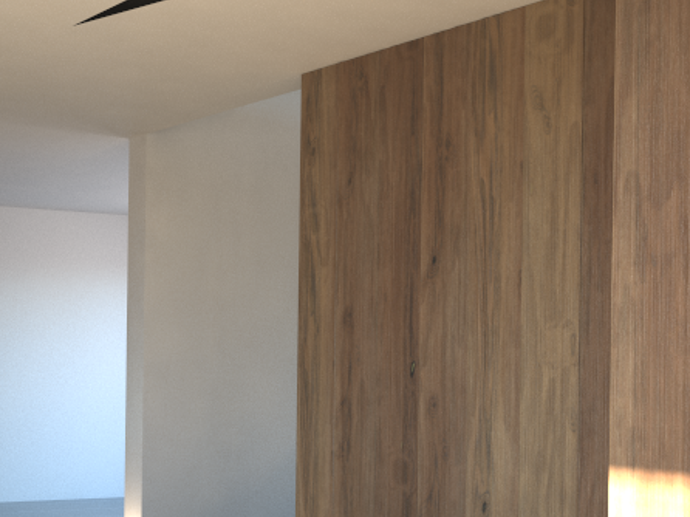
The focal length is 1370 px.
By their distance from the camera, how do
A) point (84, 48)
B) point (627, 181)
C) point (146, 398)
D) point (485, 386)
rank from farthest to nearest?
point (146, 398), point (84, 48), point (485, 386), point (627, 181)

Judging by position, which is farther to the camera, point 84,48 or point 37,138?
point 37,138

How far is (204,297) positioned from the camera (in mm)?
8522

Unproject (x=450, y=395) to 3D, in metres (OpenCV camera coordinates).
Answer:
(0.43, 0.56, 5.71)

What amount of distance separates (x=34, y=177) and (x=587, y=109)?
6.06 metres

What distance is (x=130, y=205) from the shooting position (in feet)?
28.0

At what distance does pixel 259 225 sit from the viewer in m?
8.68

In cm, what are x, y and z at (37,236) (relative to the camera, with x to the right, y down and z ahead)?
(-282, -22, 1246)

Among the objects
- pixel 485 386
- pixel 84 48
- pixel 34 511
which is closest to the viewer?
pixel 485 386

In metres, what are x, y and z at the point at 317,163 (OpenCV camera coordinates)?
(-0.13, -0.45, 6.56)

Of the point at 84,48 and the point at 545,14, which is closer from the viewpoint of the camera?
the point at 545,14

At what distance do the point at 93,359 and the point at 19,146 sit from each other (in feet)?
13.9

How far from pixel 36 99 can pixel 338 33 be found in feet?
6.98

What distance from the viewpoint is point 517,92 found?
5506 mm

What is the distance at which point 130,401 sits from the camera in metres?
8.41

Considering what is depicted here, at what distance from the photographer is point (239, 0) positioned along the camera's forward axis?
536cm

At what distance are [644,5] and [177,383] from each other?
5.03 metres

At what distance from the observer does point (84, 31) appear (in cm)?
581

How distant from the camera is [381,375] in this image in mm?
6081

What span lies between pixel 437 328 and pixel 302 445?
3.64ft

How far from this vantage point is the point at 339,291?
6365 millimetres

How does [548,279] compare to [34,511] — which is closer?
[548,279]

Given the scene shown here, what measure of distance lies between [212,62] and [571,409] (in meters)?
2.42
